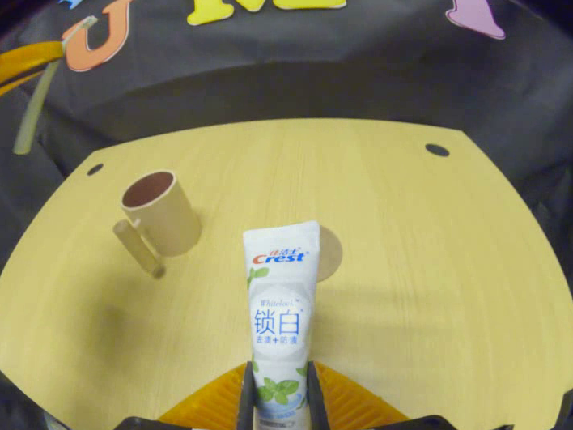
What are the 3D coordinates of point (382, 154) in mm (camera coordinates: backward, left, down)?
(-455, -178, -135)

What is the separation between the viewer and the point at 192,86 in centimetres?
54.9

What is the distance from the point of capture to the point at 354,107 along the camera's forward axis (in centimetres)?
55.5

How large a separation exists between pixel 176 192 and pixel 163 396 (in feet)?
0.84

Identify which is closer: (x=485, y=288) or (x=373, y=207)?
(x=485, y=288)

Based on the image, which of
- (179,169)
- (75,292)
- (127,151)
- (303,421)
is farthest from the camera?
(127,151)

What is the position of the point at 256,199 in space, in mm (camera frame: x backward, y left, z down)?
(-381, 45, -26)

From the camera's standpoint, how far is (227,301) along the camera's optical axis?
0.853 ft

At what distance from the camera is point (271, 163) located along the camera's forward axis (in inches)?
17.87

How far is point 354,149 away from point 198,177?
293mm

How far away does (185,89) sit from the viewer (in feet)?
1.82

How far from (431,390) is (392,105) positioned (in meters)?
0.62

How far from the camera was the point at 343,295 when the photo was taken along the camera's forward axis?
252 mm

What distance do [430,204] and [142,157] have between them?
2.053 ft

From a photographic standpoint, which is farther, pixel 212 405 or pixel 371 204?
pixel 371 204

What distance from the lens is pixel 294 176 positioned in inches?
16.32

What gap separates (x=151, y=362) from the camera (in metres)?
0.21

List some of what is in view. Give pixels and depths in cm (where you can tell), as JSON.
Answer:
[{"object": "round coaster", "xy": [329, 253], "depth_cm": 29.6}, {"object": "toothbrush", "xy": [32, 107]}, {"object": "white toothpaste tube", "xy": [281, 309], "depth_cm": 11.1}, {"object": "desktop", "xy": [413, 277], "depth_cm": 25.9}, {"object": "beige cup", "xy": [160, 212], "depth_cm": 26.6}]
